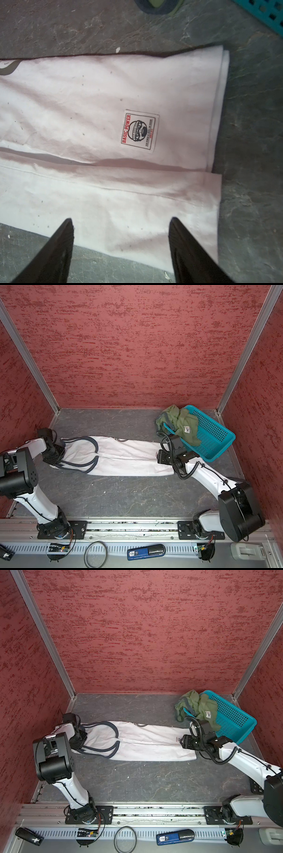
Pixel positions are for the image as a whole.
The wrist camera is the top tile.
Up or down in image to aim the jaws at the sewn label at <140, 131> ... up
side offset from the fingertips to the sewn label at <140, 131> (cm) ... right 2.7
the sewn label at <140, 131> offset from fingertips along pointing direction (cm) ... 10.5
